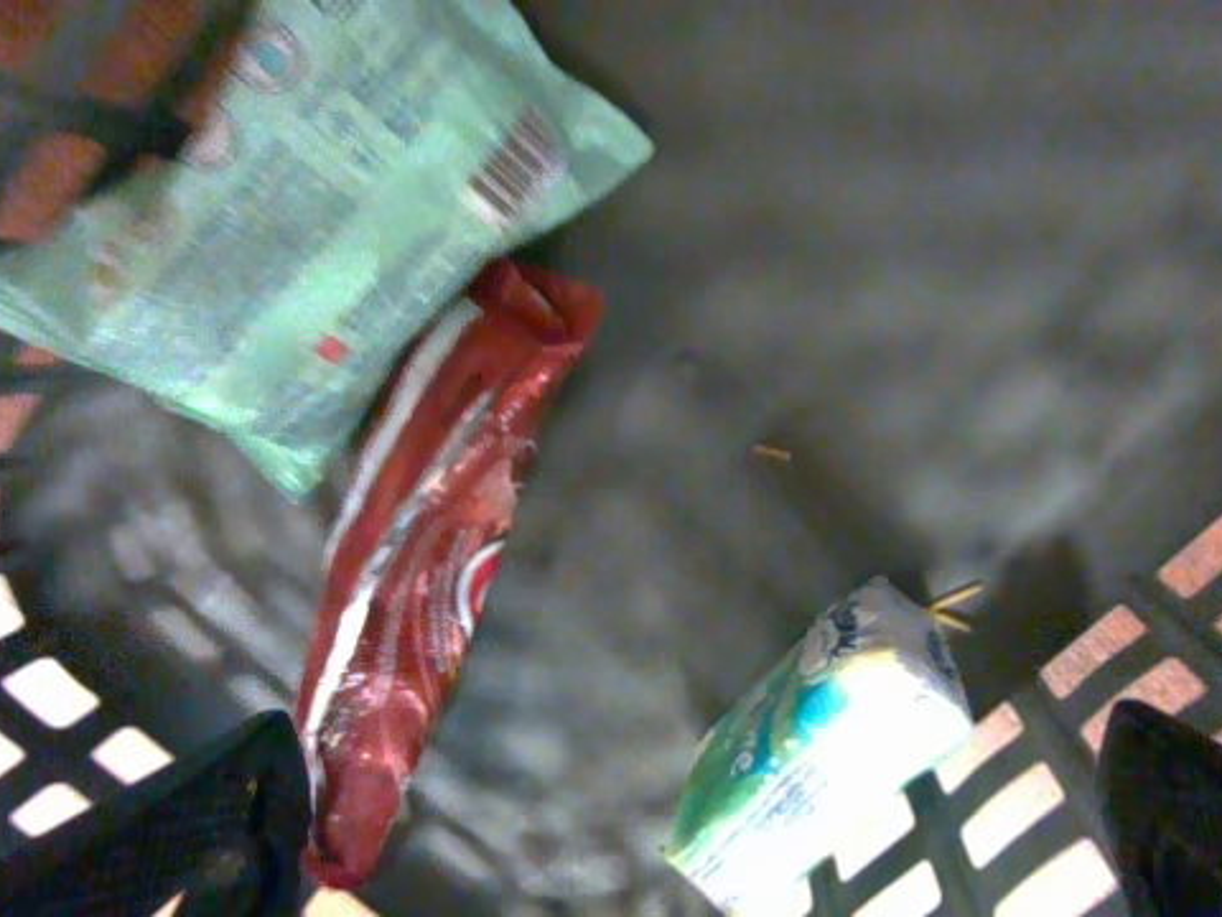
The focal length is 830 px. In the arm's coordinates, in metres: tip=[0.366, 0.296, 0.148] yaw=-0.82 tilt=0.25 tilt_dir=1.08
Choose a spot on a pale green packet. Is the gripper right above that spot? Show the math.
Pale green packet: at (403, 149)
Where the gripper would land: (742, 485)
Gap right in the image ≈ -0.069 m
Gap up in the image ≈ 0.078 m
Image right, in the arm's axes = (cos(yaw), sin(yaw)) = (cos(-0.82), sin(-0.82)) = (0.682, -0.731)
Image up, in the arm's axes = (-sin(yaw), cos(yaw)) = (0.731, 0.682)
Move = gap right × image right + gap up × image up = -0.069 × (0.682, -0.731) + 0.078 × (0.731, 0.682) = (0.010, 0.104) m
Goal = tip + move = (0.366, 0.296) + (0.010, 0.104) = (0.376, 0.400) m
Length of the move = √(0.010² + 0.104²) = 0.104 m
Lined up (within 0.02 m)? 0.104 ≥ 0.02, so no
